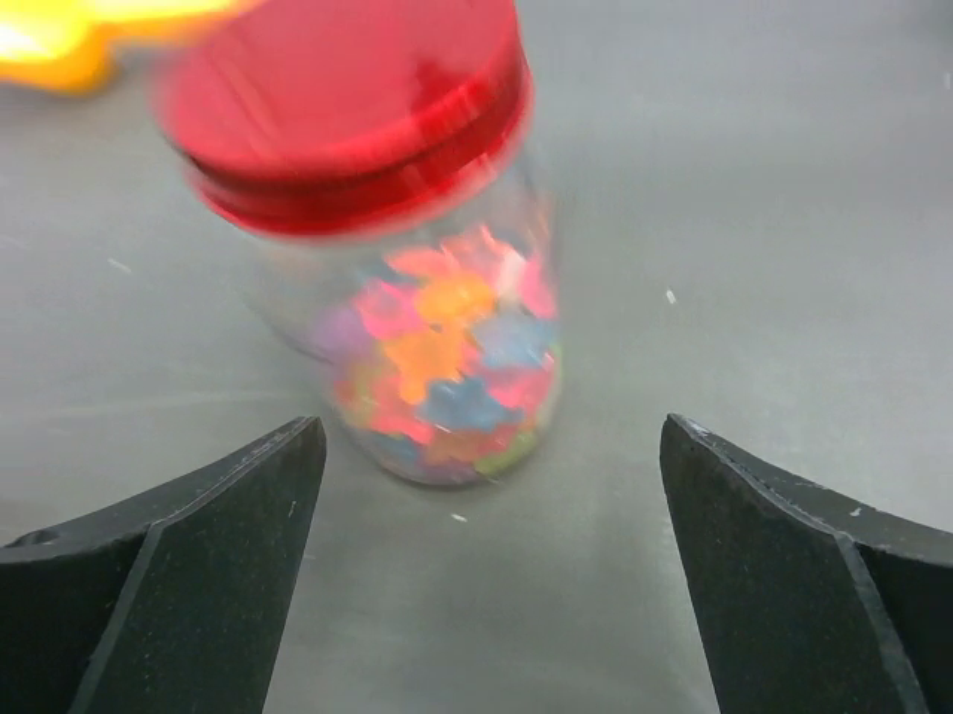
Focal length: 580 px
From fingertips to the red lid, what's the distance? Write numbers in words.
nine centimetres
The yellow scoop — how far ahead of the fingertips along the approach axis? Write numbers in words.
twenty-four centimetres
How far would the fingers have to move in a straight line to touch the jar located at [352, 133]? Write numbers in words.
eight centimetres
